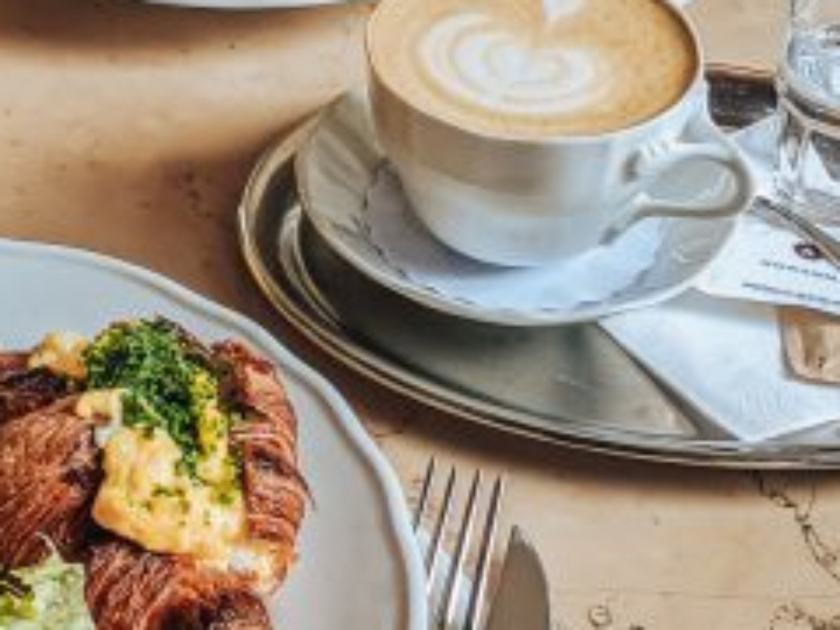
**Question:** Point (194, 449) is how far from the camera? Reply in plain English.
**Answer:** In camera coordinates, point (194, 449) has a depth of 86.7 cm.

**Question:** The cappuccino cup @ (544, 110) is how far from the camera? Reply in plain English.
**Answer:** In camera coordinates, the cappuccino cup @ (544, 110) has a depth of 95.7 cm.

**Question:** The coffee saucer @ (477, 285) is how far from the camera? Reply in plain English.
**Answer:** In camera coordinates, the coffee saucer @ (477, 285) has a depth of 96.8 cm.

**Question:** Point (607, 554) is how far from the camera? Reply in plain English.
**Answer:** In camera coordinates, point (607, 554) has a depth of 90.6 cm.

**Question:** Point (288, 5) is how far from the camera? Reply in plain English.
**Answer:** In camera coordinates, point (288, 5) has a depth of 108.6 cm.

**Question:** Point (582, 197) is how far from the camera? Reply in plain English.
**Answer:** In camera coordinates, point (582, 197) has a depth of 94.8 cm.

